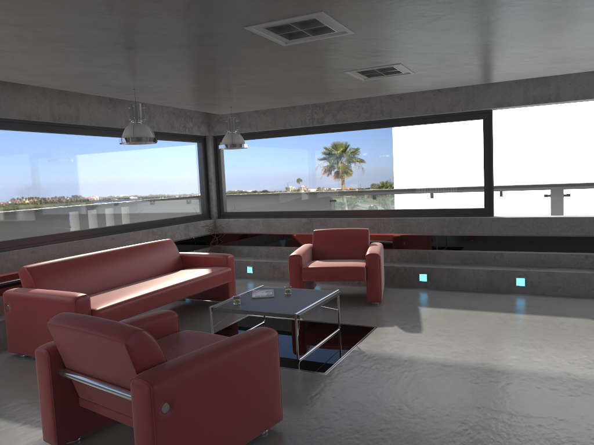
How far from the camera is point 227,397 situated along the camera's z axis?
2.96 meters

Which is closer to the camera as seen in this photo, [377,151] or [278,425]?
[278,425]

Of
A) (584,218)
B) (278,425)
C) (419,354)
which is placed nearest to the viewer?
(278,425)

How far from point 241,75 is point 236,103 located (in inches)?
70.0

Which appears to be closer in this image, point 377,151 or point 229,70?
point 229,70

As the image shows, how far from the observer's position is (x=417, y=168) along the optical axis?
7.74 meters

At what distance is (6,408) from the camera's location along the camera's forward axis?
12.8 ft

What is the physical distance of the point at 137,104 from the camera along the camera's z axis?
533 centimetres

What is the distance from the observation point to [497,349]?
185 inches

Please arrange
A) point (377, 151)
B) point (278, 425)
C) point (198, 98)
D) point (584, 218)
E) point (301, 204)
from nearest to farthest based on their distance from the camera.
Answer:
point (278, 425) → point (198, 98) → point (584, 218) → point (377, 151) → point (301, 204)

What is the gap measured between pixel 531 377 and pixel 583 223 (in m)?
3.46

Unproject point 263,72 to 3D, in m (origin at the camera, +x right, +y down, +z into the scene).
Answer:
(-0.31, -1.41, 4.81)

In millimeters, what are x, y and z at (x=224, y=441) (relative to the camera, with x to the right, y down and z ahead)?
(-417, 1258, 2948)

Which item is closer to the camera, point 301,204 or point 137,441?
point 137,441

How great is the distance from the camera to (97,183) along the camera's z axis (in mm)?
7082

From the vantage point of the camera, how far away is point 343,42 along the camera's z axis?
3879mm

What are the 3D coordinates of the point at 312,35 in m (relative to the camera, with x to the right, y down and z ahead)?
(0.11, -1.34, 3.67)

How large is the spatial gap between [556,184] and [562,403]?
610 cm

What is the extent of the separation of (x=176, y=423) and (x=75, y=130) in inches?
202

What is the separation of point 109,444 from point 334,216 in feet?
18.3

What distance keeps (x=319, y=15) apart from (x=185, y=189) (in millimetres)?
5947

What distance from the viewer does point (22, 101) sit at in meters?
5.92

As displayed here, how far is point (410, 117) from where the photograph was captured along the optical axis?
25.0 feet
